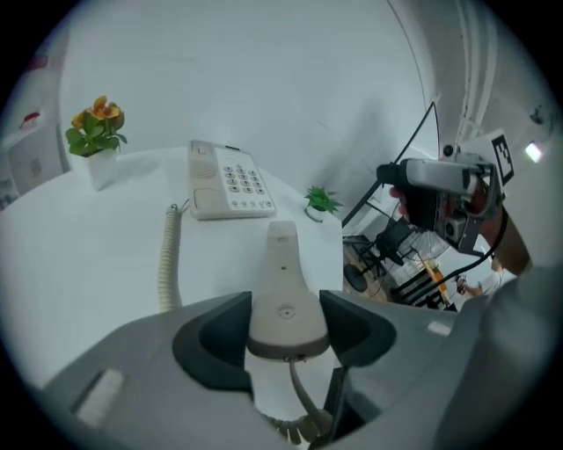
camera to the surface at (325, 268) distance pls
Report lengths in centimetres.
24.5 centimetres
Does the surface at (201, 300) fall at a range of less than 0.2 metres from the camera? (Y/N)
Y
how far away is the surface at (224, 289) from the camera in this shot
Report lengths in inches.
5.5 inches
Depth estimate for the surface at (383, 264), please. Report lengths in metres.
2.095 metres
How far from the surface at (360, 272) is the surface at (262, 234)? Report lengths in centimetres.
175.4 centimetres
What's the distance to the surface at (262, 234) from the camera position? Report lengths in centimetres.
23.5 centimetres
